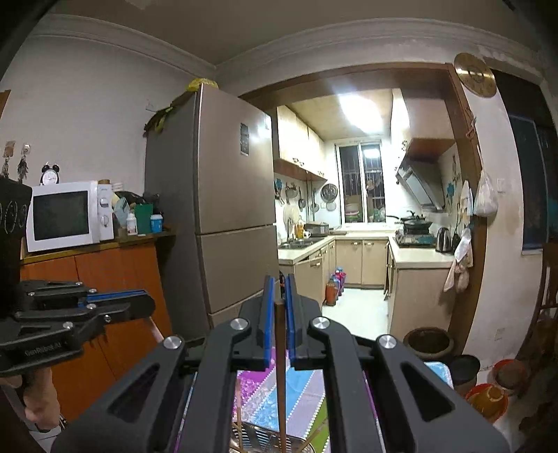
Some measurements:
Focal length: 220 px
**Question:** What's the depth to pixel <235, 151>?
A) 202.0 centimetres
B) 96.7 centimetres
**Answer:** B

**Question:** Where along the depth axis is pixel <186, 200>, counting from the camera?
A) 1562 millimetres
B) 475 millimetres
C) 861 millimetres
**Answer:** C

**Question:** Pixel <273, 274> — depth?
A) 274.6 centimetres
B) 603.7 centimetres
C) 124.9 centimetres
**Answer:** C

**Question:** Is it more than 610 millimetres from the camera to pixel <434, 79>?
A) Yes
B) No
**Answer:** A

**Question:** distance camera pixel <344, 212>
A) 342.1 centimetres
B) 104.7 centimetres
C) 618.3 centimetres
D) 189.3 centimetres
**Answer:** A

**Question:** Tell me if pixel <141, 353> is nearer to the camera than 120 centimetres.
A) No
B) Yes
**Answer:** B

